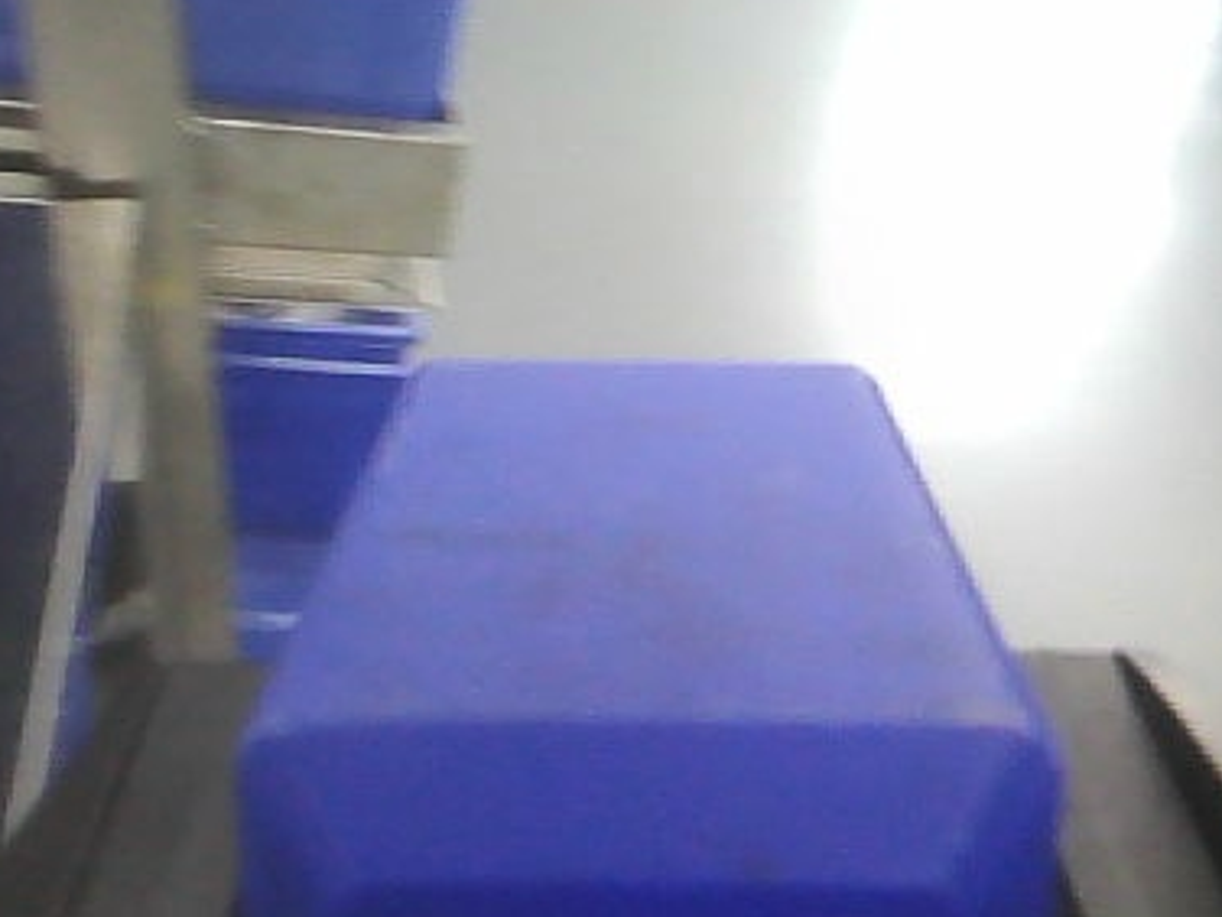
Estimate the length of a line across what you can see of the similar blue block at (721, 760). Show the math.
Physical size ≈ 3.9 cm
Edge pixels: (245, 760), (1051, 760)
Size in the image = 1051 − 245 = 806 px
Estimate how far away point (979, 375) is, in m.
1.958
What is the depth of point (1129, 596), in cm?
162.0
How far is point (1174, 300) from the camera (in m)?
2.127
